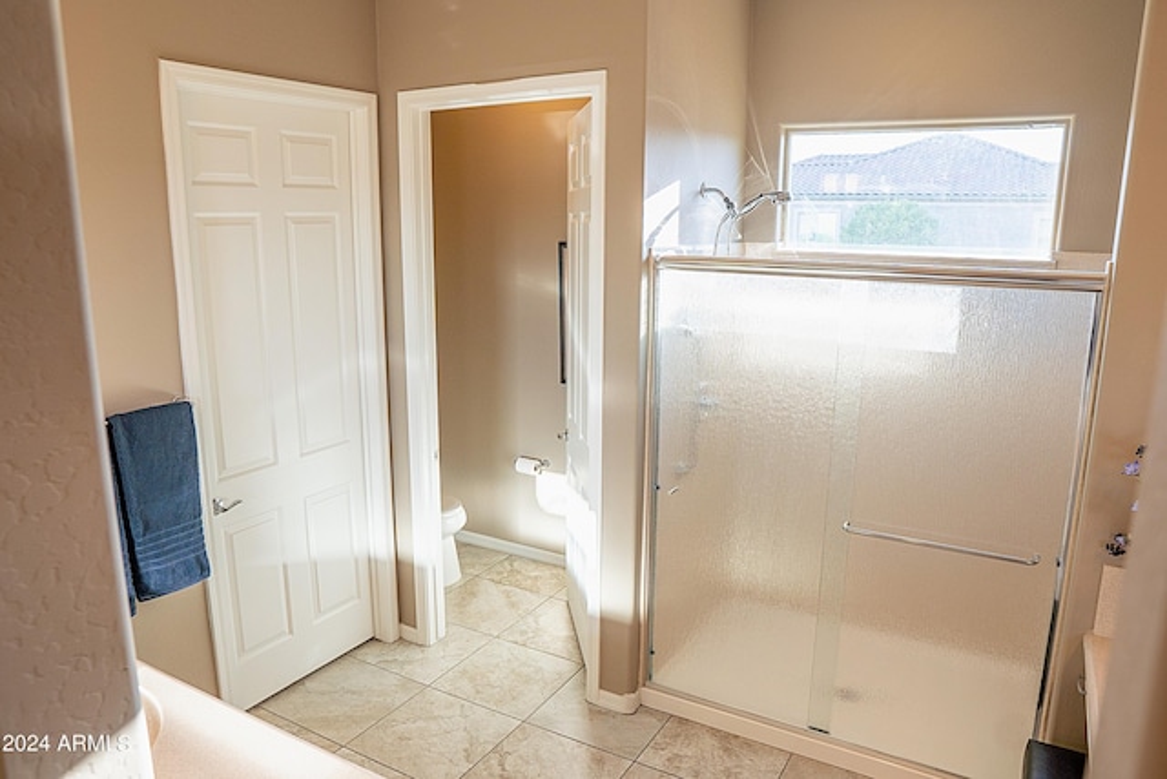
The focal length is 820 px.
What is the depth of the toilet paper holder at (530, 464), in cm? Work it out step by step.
Endpoints: (514, 461), (549, 467)
Real size ≈ 18.9 cm
Size in pixels = √((549 − 514)² + (467 − 461)²) = 36 px
Distance = focal length × real size / size in pixels = 820 × 18.9 / 36 = 430.5 cm
